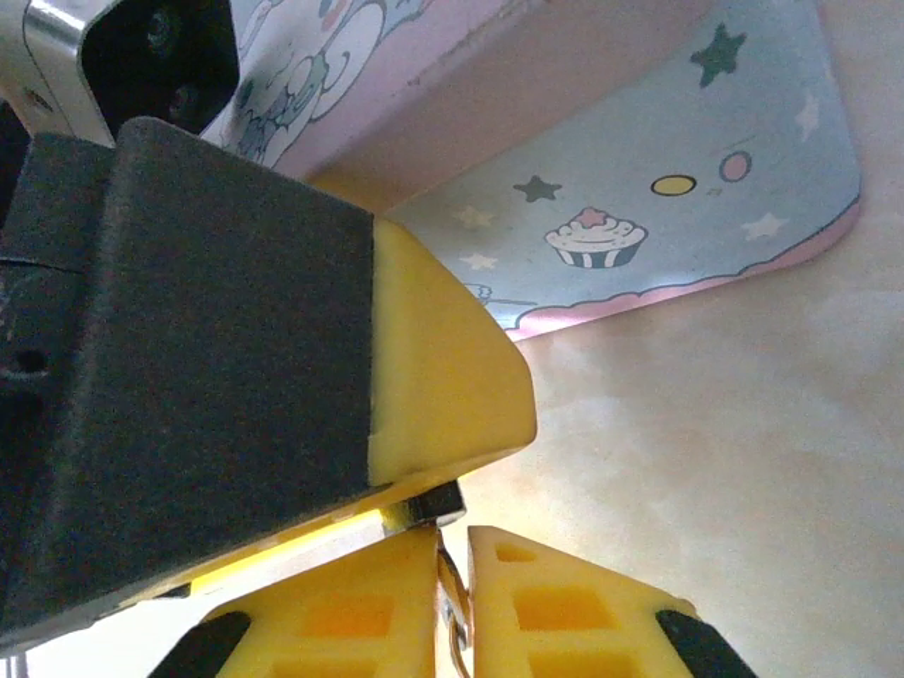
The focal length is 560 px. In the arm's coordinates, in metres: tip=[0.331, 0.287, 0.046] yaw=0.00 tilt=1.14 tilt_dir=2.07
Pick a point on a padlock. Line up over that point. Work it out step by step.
Padlock: at (424, 504)
Going straight down, the gripper lands at: (455, 554)
Error right in the picture ≈ 0.004 m
Error up in the picture ≈ 0.007 m
Picture right, in the arm's axes = (cos(yaw), sin(yaw)) = (cos(0.00), sin(0.00)) = (1.000, 0.000)
Picture up, in the arm's axes = (-sin(yaw), cos(yaw)) = (0.000, 1.000)
Move = error right × picture right + error up × picture up = 0.004 × (1.000, 0.000) + 0.007 × (0.000, 1.000) = (0.004, 0.007) m
Target = tip + move = (0.331, 0.287) + (0.004, 0.007) = (0.335, 0.294) m
Length of the move = √(0.004² + 0.007²) = 0.008 m
Lined up before moving (within 0.02 m)? 0.008 < 0.02, so yes
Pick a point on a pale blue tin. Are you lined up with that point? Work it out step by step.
Pale blue tin: at (664, 184)
Going straight down, the gripper lands at: (455, 554)
Error right in the picture ≈ 0.049 m
Error up in the picture ≈ 0.047 m
Picture right, in the arm's axes = (cos(yaw), sin(yaw)) = (cos(0.00), sin(0.00)) = (1.000, 0.000)
Picture up, in the arm's axes = (-sin(yaw), cos(yaw)) = (0.000, 1.000)
Move = error right × picture right + error up × picture up = 0.049 × (1.000, 0.000) + 0.047 × (0.000, 1.000) = (0.049, 0.047) m
Target = tip + move = (0.331, 0.287) + (0.049, 0.047) = (0.380, 0.334) m
Length of the move = √(0.049² + 0.047²) = 0.068 m
Lined up (within 0.02 m)? 0.068 ≥ 0.02, so no
